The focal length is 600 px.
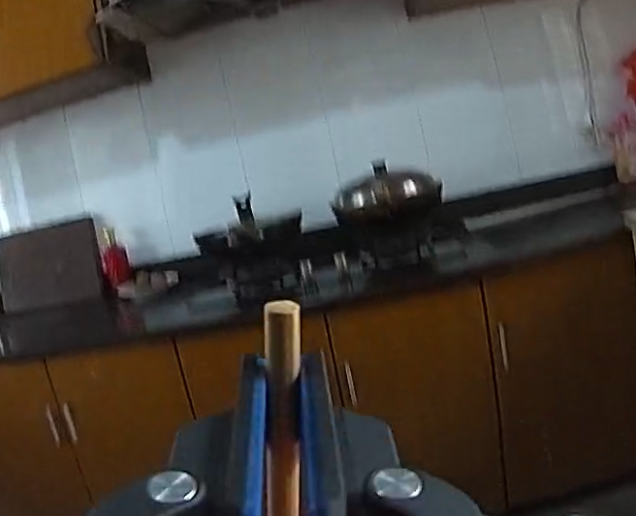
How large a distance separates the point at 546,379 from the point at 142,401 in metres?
1.042

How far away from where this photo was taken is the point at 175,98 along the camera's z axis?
6.364ft

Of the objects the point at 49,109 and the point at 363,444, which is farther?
the point at 49,109

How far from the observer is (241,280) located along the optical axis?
66.21 inches

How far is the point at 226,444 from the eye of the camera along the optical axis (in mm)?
94

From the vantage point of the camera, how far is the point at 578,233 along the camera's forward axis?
143.5 centimetres

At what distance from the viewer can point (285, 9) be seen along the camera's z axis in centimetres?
187.4

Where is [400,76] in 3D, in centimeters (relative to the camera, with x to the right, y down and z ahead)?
(27.8, -59.3, 188.9)

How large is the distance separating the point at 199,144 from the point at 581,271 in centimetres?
127.4

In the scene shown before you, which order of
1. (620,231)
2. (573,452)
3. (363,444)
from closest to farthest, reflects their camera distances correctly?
(363,444)
(620,231)
(573,452)

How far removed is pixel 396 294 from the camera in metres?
1.405

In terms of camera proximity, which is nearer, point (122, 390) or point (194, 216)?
point (122, 390)

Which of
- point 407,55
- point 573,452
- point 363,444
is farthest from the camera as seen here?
point 407,55

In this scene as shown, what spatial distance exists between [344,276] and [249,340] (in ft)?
0.957

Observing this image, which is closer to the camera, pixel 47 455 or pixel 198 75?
pixel 47 455

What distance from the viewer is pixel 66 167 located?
2001 mm

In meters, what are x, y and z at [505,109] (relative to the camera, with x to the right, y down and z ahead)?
(0.633, -0.488, 1.884)

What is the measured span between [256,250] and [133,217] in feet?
2.090

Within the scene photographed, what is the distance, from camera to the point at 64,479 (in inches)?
60.67

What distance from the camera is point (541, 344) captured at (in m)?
1.409

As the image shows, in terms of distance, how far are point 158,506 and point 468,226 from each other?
72.35 inches

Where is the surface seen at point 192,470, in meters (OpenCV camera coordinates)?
(-0.019, 0.034, 0.089)

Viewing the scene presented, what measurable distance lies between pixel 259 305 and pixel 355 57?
3.041 ft
